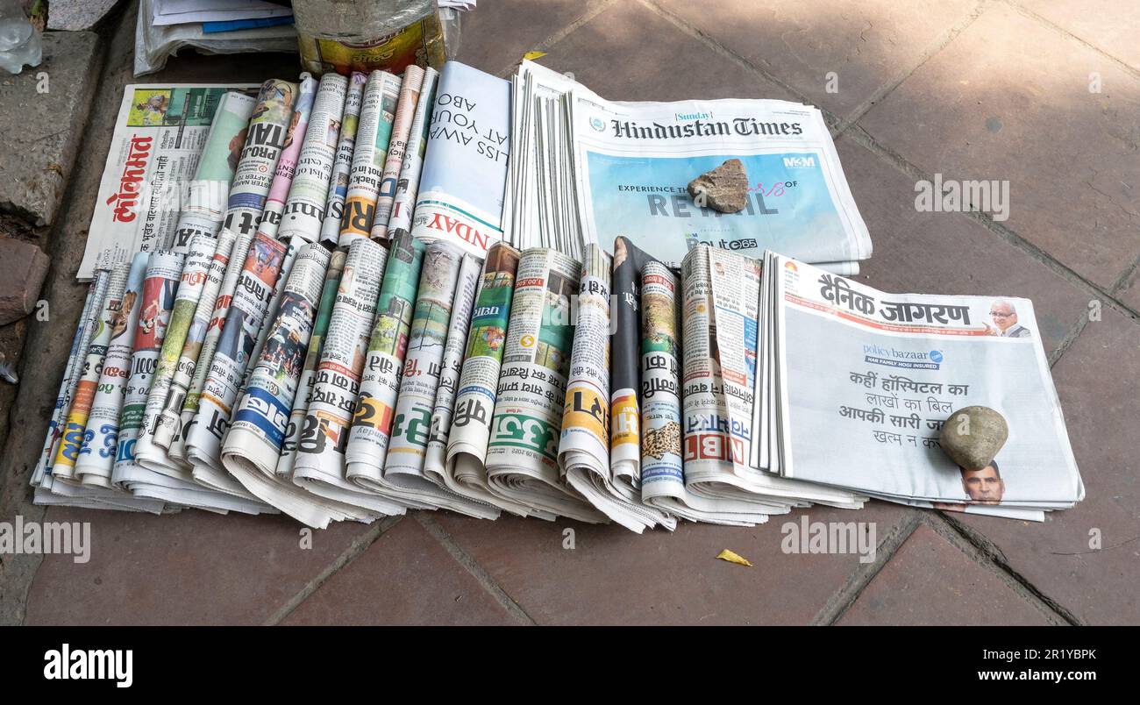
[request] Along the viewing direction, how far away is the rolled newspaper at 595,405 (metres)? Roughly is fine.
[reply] approx. 1.30 metres
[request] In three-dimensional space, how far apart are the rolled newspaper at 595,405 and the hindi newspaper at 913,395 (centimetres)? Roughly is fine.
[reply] approx. 38 centimetres
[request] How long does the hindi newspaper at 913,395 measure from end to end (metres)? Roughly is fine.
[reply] approx. 0.39 metres
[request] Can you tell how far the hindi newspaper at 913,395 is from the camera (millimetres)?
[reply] approx. 1390 millimetres
